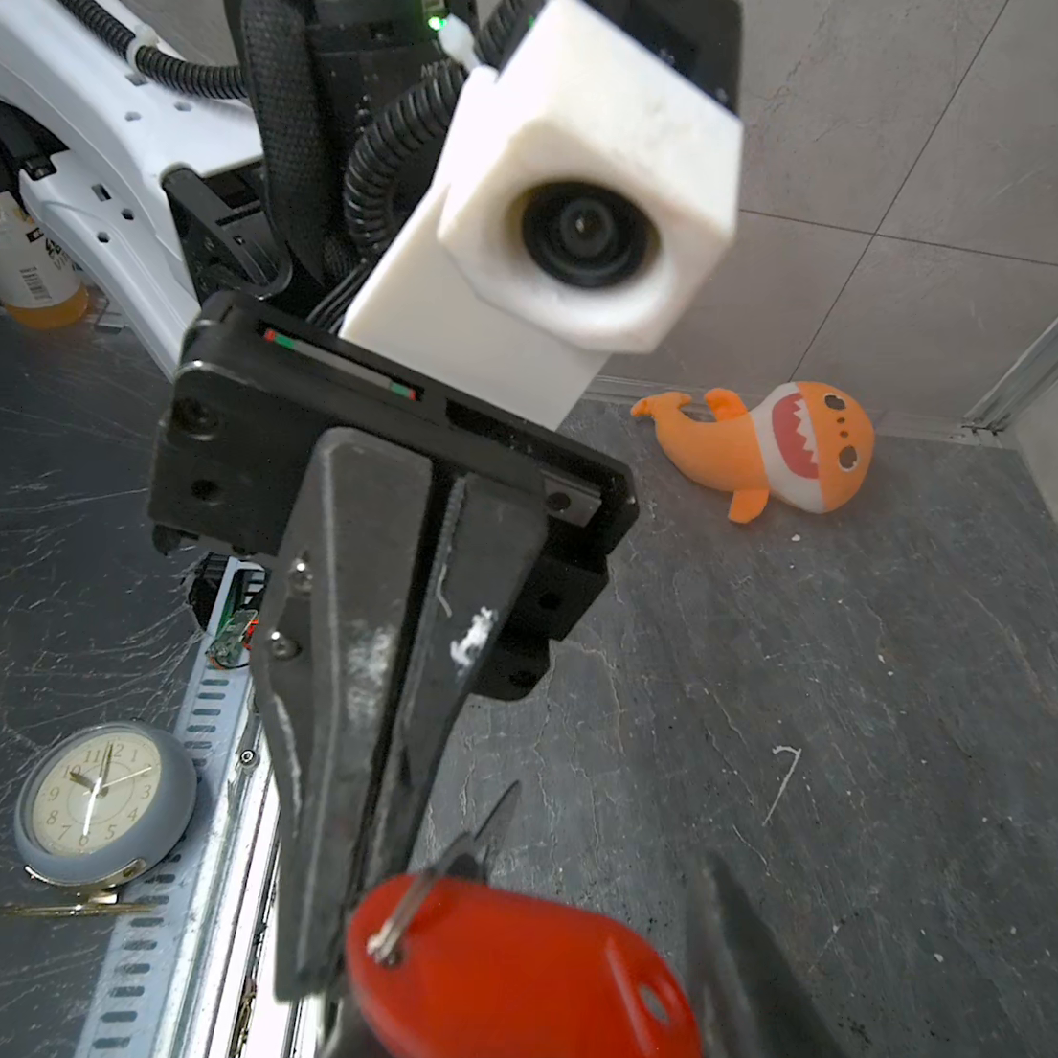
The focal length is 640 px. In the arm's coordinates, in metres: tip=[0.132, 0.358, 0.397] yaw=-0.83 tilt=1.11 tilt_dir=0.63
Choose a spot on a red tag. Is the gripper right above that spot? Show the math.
Red tag: pixel (528, 994)
Going straight down, the gripper lands at: (447, 986)
Gap right in the picture ≈ -0.010 m, after correcting for the viewing angle (in raw pixels, the point is right of the landing spot)
Gap up in the picture ≈ -0.012 m
Picture right, in the arm's axes = (cos(yaw), sin(yaw)) = (cos(-0.83), sin(-0.83)) = (0.675, -0.738)
Picture up, in the arm's axes = (-sin(yaw), cos(yaw)) = (0.738, 0.675)
Move = gap right × picture right + gap up × picture up = -0.010 × (0.675, -0.738) + (-0.012) × (0.738, 0.675) = (-0.016, -0.001) m
Target = tip + move = (0.132, 0.358) + (-0.016, -0.001) = (0.116, 0.357) m
Distance to move = √((-0.016)² + (-0.001)²) = 0.016 m
Lined up (within 0.02 m)? 0.016 < 0.02, so yes
